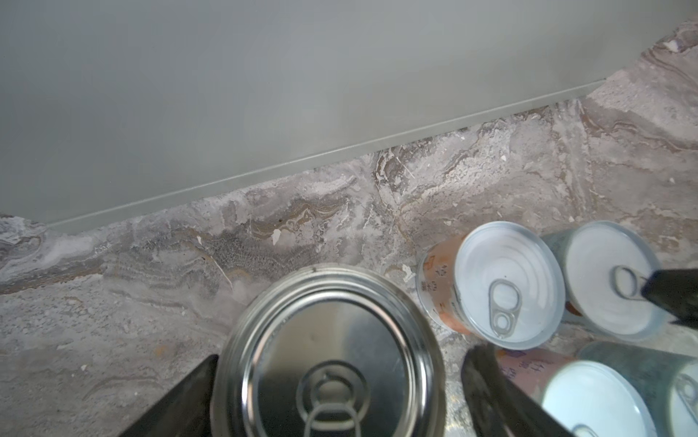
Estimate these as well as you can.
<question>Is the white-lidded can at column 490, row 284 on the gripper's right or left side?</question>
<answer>right</answer>
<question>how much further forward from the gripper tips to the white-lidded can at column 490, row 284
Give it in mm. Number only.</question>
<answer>63</answer>
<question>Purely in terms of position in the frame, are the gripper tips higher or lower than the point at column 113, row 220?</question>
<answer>lower</answer>
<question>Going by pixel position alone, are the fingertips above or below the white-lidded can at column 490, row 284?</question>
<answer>below</answer>
